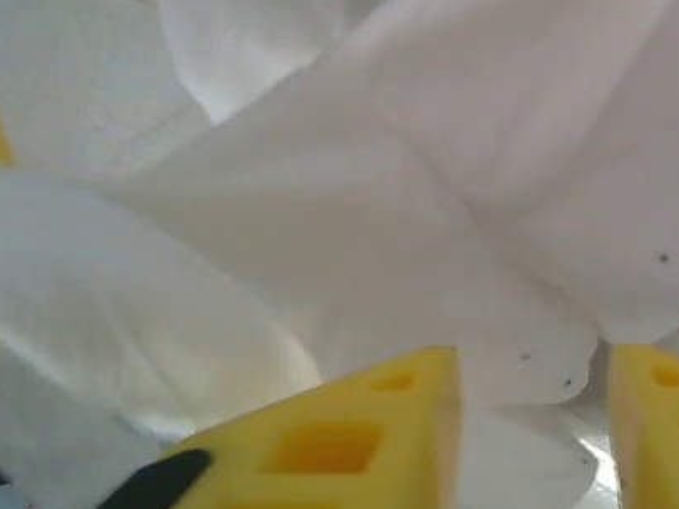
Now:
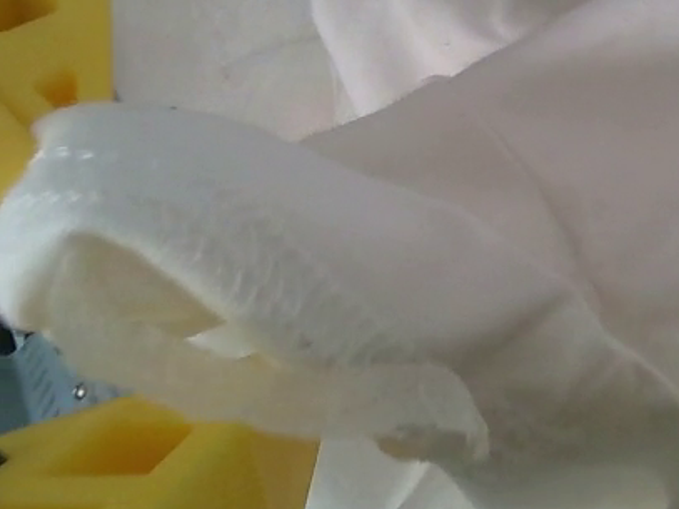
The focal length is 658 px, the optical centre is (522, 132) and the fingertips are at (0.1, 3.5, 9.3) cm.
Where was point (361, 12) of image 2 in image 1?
[220, 60]
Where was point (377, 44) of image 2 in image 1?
[242, 83]
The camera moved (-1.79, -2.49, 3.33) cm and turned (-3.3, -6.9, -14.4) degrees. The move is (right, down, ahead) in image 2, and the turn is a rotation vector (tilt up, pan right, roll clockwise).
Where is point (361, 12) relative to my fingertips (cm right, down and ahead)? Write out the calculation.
Same point in image 1: (220, 60)
Lens distortion: small
With the camera's turn undone = (220, 60) rotated by (3.3, 6.9, 14.4) degrees = (338, -35)
Parallax in y = -35 - 12 = -47 px
Pixels from centre = -35 - 132 = -167 px
Depth = (focal length * move down - pixels from centre * move ahead) / parallax = (658 * (-2.49) - (-167) * 3.33) / (-47) = (-1638.42 - (-556.11)) / (-47) = -1082.31 / (-47) = 23.0 cm
Right of the camera = (x - centre x) * depth / focal length = (361 - 522) * 23.0 / 658 = -5.6 cm
Down from the camera = (y - centre y) * depth / focal length = (12 - 132) * 23.0 / 658 = -4.2 cm
From the fingertips = (right, down, depth) - fingertips = (-5.6, -4.2, 23.0) - (0.1, 3.5, 9.3) = (-5.7, -7.7, 13.7) cm
Would closing now pinch that exact spot? no
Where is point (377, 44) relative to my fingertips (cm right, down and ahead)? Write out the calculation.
Same point in image 1: (242, 83)
Lens distortion: small
With the camera's turn undone = (242, 83) rotated by (3.3, 6.9, 14.4) degrees = (353, -9)
Parallax in y = -9 - 44 = -53 px
Pixels from centre = -9 - 132 = -141 px
Depth = (focal length * move down - pixels from centre * move ahead) / parallax = (658 * (-2.49) - (-141) * 3.33) / (-53) = (-1638.42 - (-469.53)) / (-53) = -1168.89 / (-53) = 22.1 cm
Right of the camera = (x - centre x) * depth / focal length = (377 - 522) * 22.1 / 658 = -4.9 cm
Down from the camera = (y - centre y) * depth / focal length = (44 - 132) * 22.1 / 658 = -3.0 cm
From the fingertips = (right, down, depth) - fingertips = (-4.9, -3.0, 22.1) - (0.1, 3.5, 9.3) = (-5.0, -6.5, 12.8) cm
Would closing now pinch that exact spot? no
